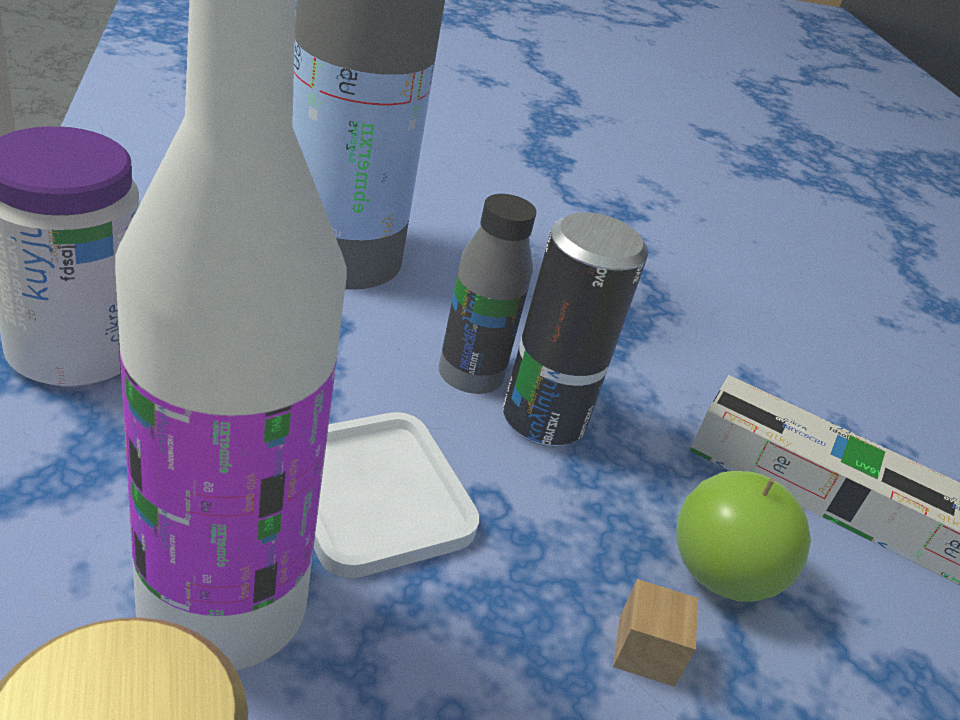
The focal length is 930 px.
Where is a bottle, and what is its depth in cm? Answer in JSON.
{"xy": [489, 296], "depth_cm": 53.4}
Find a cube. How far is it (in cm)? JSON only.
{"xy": [656, 633], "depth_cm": 42.2}
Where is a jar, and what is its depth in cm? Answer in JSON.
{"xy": [62, 252], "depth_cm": 45.8}
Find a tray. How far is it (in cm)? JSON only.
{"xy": [388, 498], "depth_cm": 49.3}
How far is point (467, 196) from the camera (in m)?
0.779
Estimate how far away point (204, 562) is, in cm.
35.4
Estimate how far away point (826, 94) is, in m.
1.172
